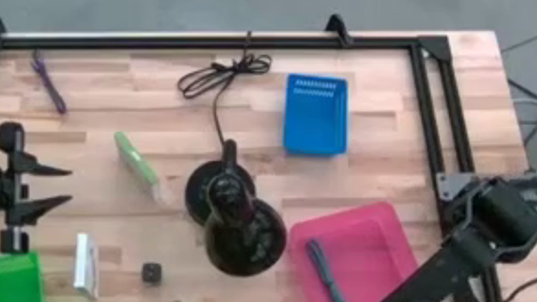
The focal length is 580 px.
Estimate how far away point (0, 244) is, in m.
0.791
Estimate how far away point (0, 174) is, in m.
0.815
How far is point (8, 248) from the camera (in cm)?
78.8
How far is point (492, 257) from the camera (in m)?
0.620
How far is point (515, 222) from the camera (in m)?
0.656
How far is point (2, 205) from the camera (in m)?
0.813
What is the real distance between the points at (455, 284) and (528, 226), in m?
0.113
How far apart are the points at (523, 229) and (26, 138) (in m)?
0.664
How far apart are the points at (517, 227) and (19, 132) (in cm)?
65.4
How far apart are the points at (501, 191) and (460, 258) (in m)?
0.103
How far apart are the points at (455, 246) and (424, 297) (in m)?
0.066
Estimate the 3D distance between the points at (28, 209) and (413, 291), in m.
0.501
